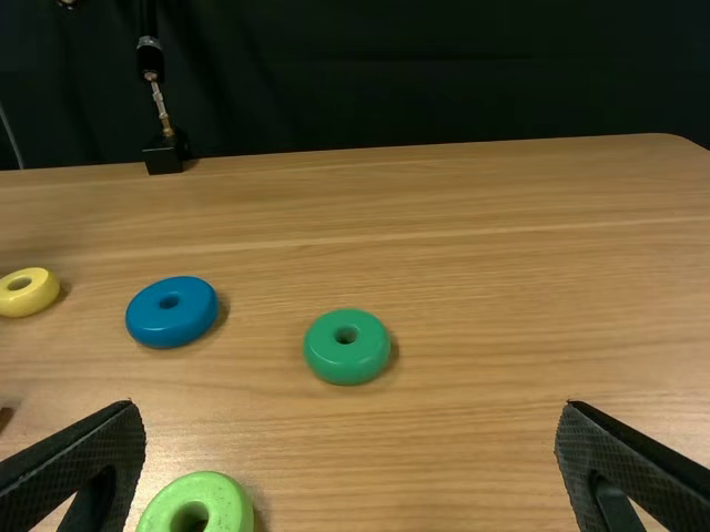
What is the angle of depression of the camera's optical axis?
roughly 36°
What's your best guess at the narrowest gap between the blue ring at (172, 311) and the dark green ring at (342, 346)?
roughly 79 mm
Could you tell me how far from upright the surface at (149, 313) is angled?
roughly 89°
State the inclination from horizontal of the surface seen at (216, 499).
roughly 1°
